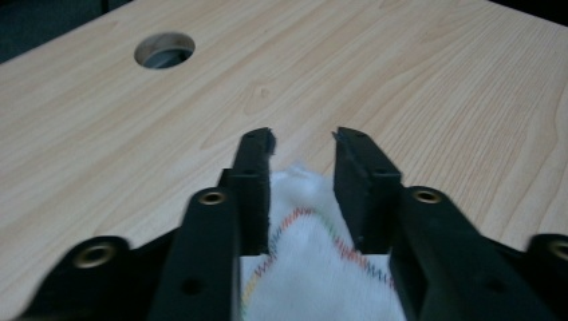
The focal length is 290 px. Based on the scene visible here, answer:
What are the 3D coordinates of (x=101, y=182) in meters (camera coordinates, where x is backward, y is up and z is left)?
(-0.171, -0.013, 0.108)

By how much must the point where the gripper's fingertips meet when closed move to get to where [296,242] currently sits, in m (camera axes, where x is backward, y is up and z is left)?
(-0.040, -0.037, 0.003)

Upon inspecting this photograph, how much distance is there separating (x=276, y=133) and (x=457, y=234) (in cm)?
14.1

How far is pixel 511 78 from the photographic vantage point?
0.733 ft

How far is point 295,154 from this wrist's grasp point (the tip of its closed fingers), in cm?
7.1

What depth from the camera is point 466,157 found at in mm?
183

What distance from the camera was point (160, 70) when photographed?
227 millimetres

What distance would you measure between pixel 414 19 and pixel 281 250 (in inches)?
9.64

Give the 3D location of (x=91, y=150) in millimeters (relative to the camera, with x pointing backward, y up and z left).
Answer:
(-184, 6, 122)

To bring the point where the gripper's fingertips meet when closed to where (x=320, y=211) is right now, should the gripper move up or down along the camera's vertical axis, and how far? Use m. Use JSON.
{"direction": "down", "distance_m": 0.022}

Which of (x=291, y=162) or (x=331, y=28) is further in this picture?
(x=331, y=28)

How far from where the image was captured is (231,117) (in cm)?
20.0

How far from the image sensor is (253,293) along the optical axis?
5.45 inches

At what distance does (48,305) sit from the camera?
0.049m

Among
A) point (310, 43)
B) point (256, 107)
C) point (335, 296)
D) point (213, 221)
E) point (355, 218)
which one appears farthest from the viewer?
point (310, 43)

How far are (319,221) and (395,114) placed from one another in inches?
3.86

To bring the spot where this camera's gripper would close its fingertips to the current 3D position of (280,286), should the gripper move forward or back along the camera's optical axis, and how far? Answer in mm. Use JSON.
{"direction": "forward", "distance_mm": 28}

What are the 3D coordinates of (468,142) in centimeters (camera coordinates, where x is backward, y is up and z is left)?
(-18.9, 1.2, -12.2)

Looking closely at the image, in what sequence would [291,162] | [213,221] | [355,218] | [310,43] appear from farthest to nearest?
[310,43]
[291,162]
[355,218]
[213,221]

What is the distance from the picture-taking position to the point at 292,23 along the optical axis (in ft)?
0.858

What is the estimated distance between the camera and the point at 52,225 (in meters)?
0.157

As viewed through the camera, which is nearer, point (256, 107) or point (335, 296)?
point (335, 296)

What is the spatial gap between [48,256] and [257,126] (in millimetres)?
135

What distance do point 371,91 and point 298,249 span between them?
0.427 ft

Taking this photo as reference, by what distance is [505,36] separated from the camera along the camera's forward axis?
253 millimetres

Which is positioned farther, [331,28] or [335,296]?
[331,28]

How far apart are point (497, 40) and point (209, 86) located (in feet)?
0.814
